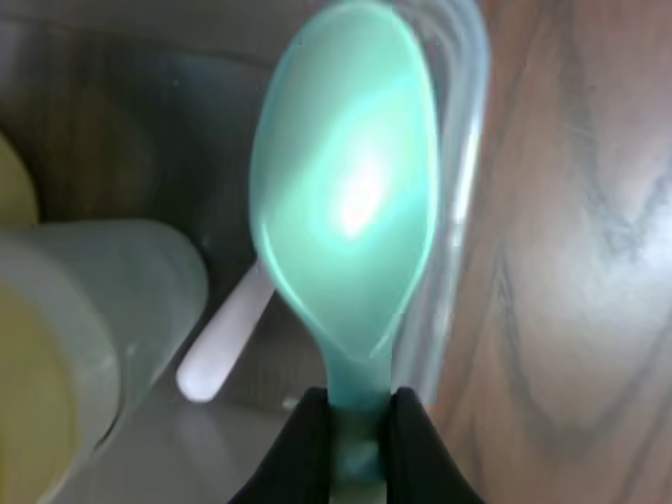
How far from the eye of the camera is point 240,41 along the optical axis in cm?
18.8

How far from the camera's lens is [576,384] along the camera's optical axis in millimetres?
193

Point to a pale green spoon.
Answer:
(350,240)

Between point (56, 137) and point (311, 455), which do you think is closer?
point (311, 455)

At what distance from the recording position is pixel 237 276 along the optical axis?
0.691 ft

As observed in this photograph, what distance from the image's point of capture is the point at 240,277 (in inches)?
8.29

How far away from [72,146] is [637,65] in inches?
9.41

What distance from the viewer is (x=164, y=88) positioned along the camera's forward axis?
198mm

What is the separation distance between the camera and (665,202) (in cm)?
17.1

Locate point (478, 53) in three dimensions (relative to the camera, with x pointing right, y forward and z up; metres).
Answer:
(0.054, 0.171, 0.076)

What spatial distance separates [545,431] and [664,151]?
0.416 feet

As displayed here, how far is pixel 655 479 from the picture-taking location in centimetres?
19.5

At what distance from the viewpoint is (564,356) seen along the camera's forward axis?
19.1 cm

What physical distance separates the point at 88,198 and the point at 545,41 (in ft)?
0.681

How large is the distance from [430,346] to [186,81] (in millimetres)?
156

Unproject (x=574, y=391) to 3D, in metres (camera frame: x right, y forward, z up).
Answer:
(0.104, 0.193, -0.061)

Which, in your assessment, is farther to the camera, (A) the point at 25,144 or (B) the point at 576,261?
(A) the point at 25,144

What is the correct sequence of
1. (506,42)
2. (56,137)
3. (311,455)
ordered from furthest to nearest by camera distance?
(56,137) → (506,42) → (311,455)
